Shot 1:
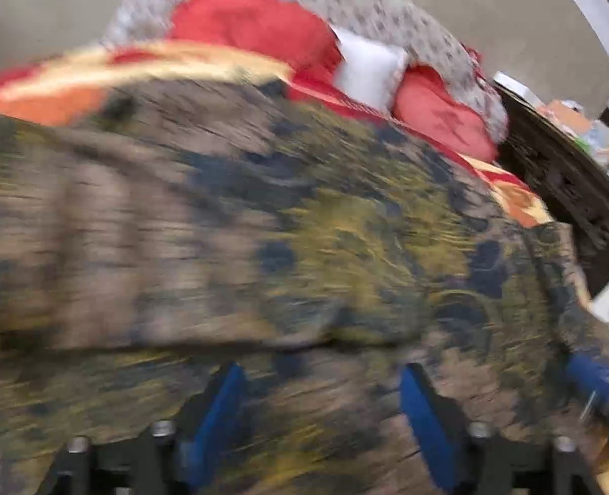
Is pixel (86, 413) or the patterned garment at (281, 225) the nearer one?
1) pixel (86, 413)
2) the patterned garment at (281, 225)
1
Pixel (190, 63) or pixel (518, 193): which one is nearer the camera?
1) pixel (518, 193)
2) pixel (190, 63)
2
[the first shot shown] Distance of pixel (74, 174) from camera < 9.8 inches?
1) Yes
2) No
1
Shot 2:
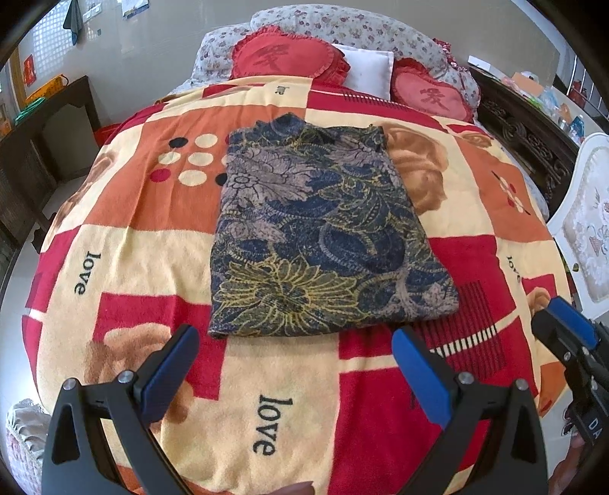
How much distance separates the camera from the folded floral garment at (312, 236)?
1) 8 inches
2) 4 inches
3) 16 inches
1
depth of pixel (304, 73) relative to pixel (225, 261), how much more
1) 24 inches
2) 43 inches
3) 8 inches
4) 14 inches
4
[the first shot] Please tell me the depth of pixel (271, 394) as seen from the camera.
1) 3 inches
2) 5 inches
2
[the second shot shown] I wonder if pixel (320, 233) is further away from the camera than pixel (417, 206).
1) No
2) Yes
1
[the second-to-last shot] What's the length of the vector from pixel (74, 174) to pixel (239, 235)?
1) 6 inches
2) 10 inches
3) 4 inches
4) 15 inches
3
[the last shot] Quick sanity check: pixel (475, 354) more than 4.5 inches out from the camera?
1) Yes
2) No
1
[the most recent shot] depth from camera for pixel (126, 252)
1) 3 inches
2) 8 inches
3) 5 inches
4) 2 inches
2
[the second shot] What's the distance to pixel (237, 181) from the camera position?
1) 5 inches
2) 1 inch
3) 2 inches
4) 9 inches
4
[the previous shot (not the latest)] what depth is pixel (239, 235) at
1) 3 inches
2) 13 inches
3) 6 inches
3
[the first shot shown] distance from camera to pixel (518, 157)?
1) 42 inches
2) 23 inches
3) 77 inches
1
